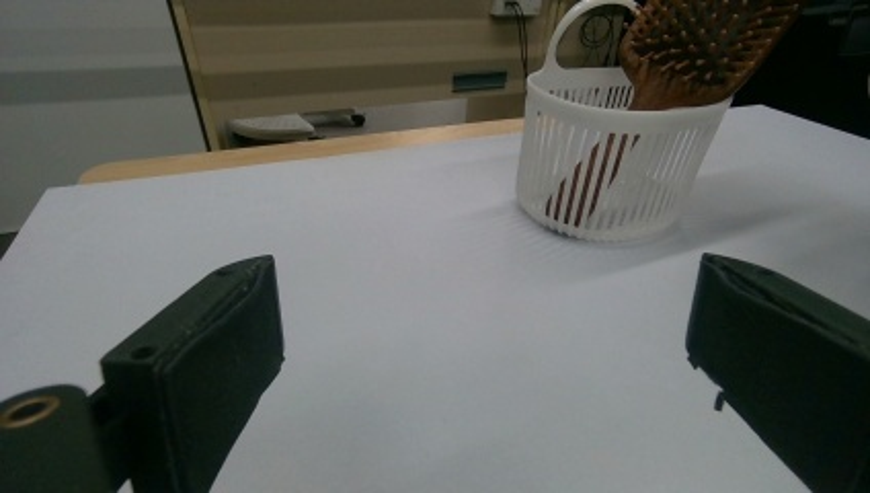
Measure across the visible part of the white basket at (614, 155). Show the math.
True size ≈ 12.1 cm
Edge pixels: (527, 85), (699, 164)
Size in the image = √((699 - 527)² + (164 - 85)²) = 189 px
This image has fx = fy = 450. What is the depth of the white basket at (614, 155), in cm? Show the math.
Depth = focal length · true size / size in the image = 450 · 12.1 / 189 = 28.8 cm
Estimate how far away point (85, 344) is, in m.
0.215
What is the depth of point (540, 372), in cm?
21.2
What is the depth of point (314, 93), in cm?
139.0
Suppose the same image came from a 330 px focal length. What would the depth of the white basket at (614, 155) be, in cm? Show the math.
Depth = focal length · true size / size in the image = 330 · 12.1 / 189 = 21.1 cm
